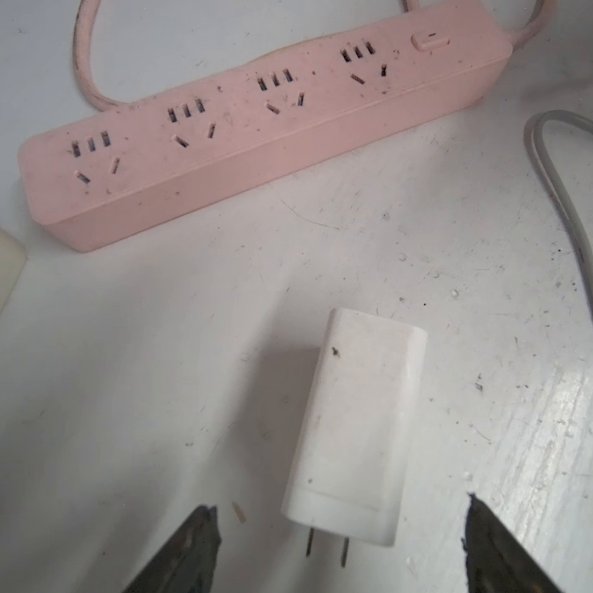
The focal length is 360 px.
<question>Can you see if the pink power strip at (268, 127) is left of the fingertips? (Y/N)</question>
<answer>Y.</answer>
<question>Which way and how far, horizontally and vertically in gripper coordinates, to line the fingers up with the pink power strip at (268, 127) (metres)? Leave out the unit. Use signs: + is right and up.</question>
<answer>(-0.029, 0.085)</answer>
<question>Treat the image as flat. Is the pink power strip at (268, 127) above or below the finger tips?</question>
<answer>Above.</answer>
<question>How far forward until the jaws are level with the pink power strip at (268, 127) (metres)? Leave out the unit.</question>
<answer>0.114</answer>
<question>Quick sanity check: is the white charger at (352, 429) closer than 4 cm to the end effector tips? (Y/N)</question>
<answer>Y.</answer>
